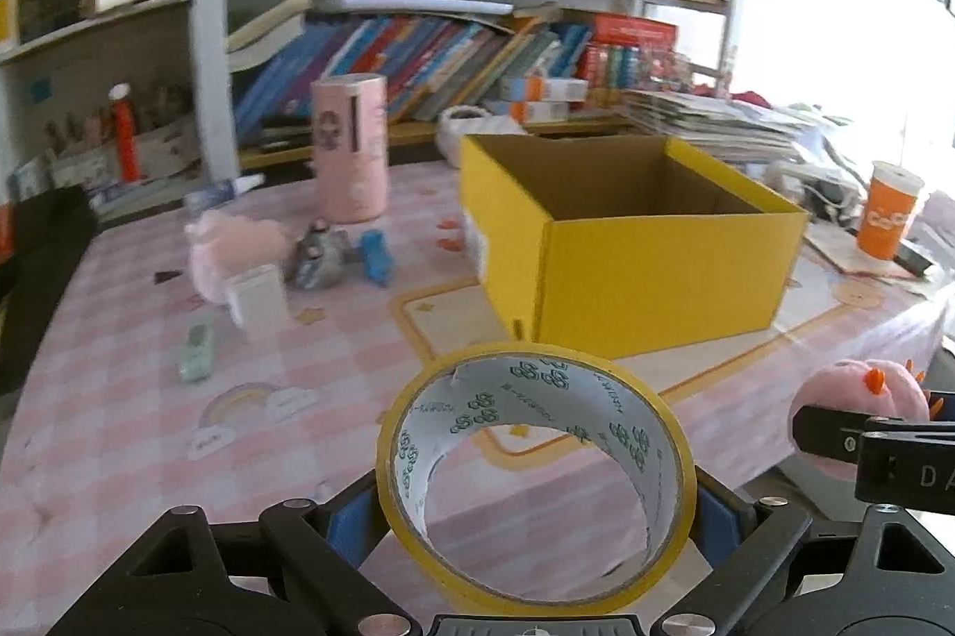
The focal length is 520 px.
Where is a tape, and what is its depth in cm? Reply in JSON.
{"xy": [572, 392], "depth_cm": 15.3}
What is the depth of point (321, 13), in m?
0.616
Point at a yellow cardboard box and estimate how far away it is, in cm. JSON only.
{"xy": [630, 245], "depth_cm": 33.5}
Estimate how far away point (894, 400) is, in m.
0.178
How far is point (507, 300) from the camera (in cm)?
40.2
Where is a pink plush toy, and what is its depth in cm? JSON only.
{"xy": [225, 245], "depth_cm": 37.2}
